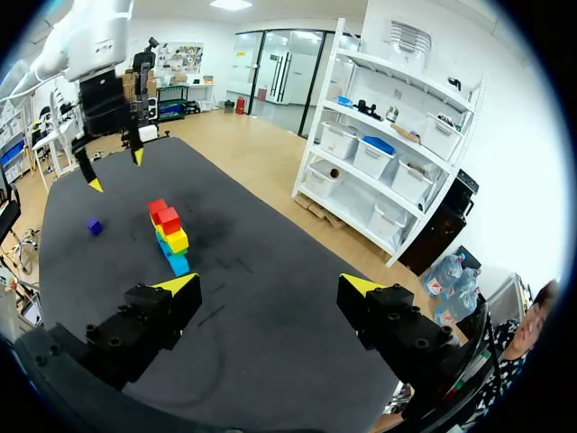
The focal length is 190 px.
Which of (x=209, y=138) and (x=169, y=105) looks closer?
(x=209, y=138)

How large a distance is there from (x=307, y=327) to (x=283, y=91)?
12.794 feet

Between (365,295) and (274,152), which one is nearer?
(365,295)

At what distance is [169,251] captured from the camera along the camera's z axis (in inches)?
12.38

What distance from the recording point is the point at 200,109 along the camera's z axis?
3.722m

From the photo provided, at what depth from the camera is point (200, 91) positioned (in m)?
3.562

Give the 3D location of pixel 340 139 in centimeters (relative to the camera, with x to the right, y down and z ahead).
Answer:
(48.5, -53.6, 131.9)

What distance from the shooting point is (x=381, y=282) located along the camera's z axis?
1205mm

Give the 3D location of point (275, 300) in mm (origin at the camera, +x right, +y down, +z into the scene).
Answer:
(-1, 167, 324)

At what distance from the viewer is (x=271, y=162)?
91.55 inches

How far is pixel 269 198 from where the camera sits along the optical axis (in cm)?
176.5

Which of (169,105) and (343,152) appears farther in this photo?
(169,105)

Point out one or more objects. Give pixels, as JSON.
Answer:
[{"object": "purple cube", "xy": [95, 226]}]

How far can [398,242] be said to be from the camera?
4.493 feet

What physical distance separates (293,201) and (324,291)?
1461 mm

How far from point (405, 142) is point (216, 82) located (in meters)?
4.234

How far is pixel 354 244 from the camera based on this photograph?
148.0 centimetres

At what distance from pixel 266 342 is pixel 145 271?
0.264 meters
